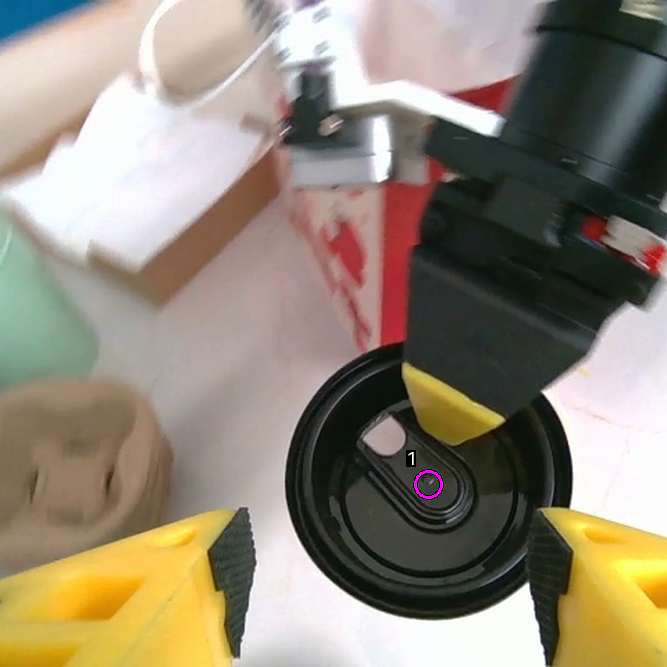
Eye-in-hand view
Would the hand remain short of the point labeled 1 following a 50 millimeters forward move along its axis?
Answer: Yes.
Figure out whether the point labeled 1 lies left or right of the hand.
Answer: Right.
